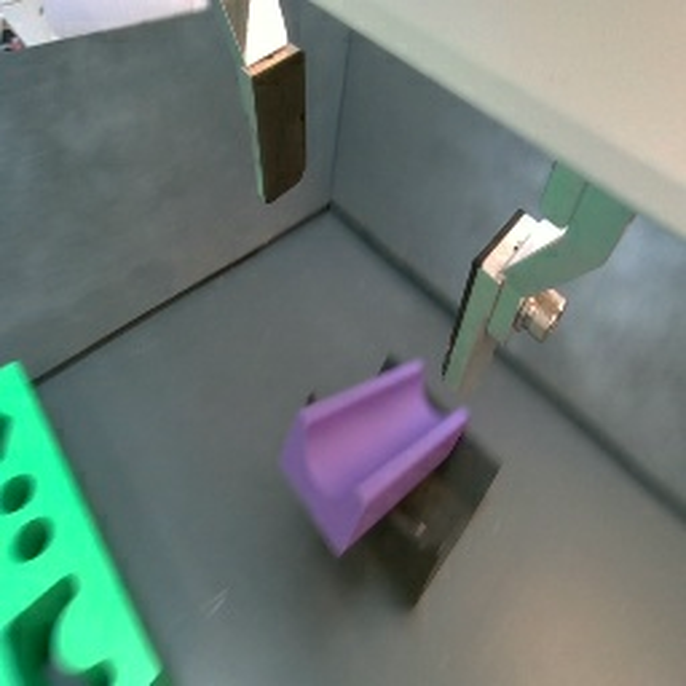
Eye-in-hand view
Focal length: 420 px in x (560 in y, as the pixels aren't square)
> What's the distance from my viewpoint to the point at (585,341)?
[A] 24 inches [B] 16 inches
B
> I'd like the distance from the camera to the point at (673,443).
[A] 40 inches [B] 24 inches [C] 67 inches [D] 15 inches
D
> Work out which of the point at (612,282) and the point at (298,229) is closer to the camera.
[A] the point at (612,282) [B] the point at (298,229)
A
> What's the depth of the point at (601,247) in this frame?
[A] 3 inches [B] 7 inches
A
